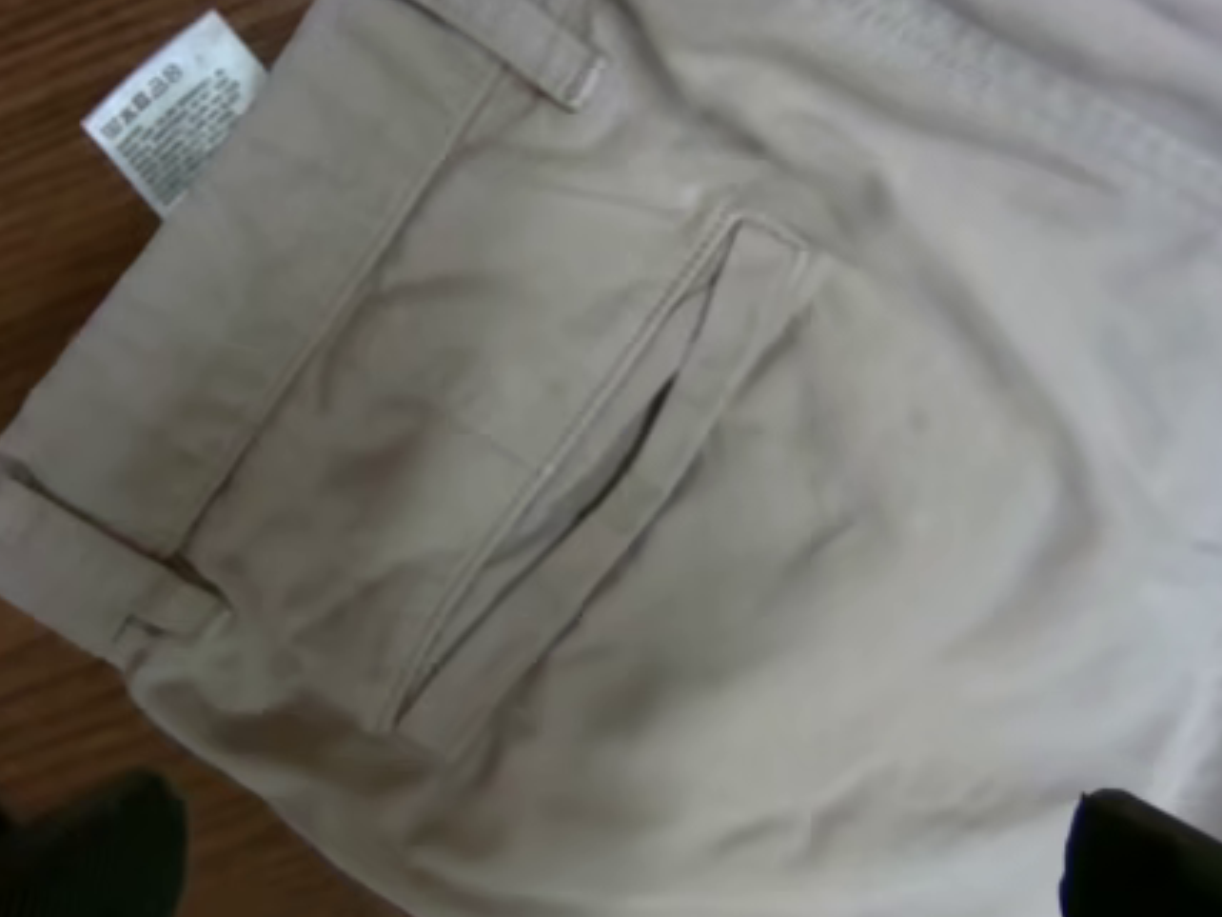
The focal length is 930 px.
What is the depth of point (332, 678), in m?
0.227
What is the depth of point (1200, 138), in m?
0.214
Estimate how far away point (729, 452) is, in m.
0.222
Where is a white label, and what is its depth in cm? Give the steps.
Position in the image: (161, 121)
Edge pixels: (121, 168), (250, 55)
Size in pixels = sqrt((250 - 121)^2 + (168 - 55)^2) = 171 px
Real size ≈ 3.7 cm
Distance from the camera = focal length * real size / size in pixels = 930 * 3.7 / 171 = 20.1 cm
